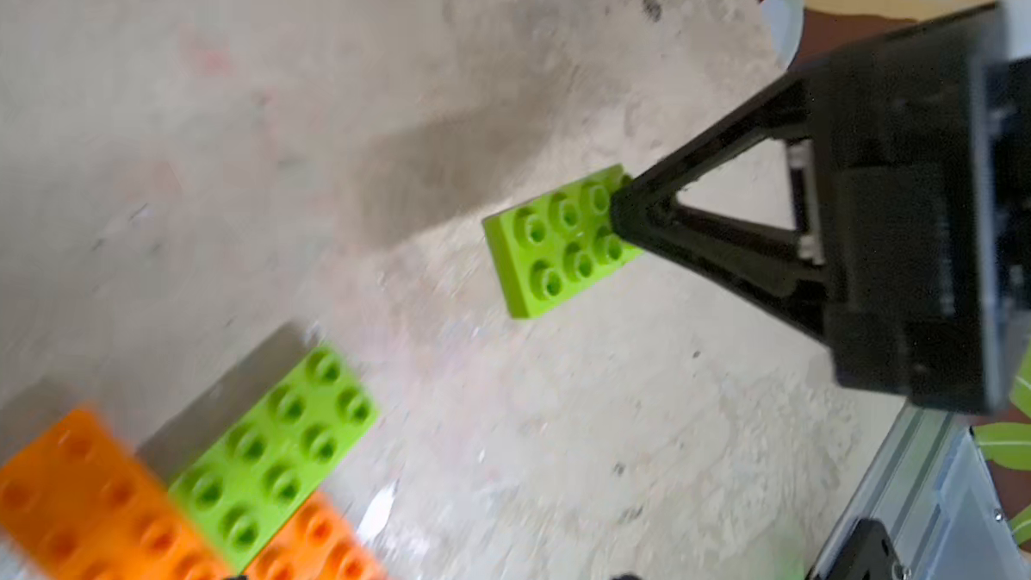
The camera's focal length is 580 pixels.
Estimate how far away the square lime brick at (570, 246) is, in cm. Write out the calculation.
Physical size ≈ 3.1 cm
Opposite edges: (548, 193), (587, 287)
Apparent size = √((587 - 548)² + (287 - 193)²) = 102 px
Distance = focal length × physical size / apparent size = 580 × 3.1 / 102 = 17.6 cm
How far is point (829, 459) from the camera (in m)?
0.382
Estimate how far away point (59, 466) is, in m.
0.152
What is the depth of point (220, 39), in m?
0.216
